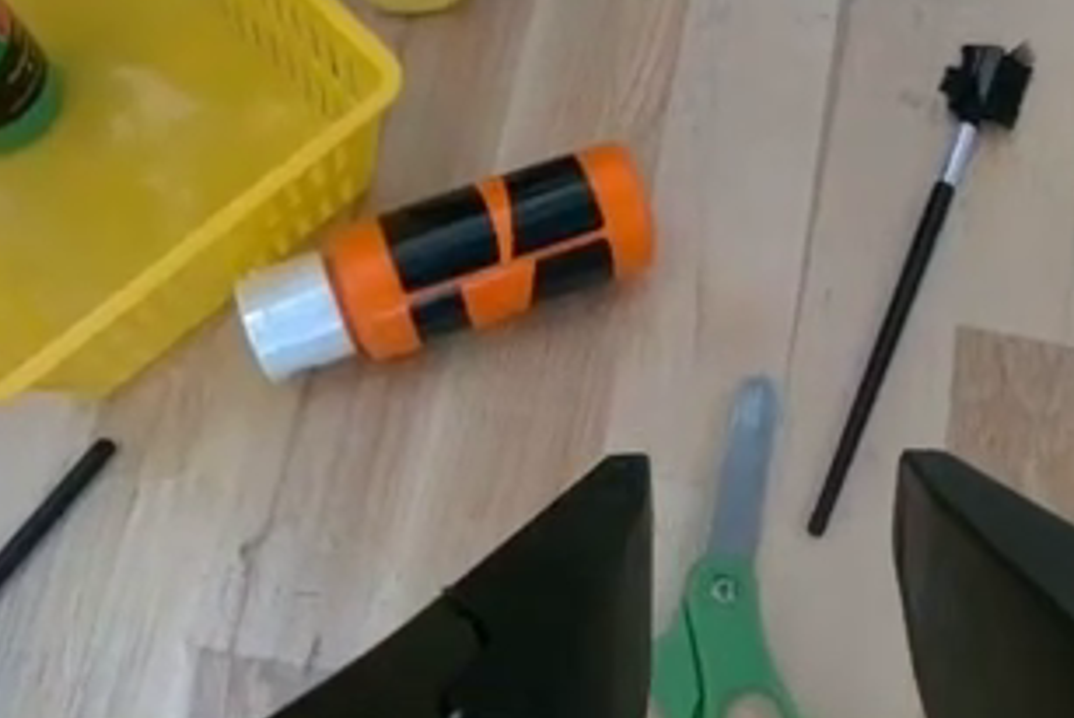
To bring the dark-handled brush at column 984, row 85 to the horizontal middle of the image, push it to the left.
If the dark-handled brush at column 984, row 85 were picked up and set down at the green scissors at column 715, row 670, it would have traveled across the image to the left.
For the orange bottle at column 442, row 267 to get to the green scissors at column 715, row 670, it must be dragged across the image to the right.
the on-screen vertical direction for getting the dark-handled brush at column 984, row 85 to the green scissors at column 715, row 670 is down
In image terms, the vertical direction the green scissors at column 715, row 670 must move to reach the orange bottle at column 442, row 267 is up.
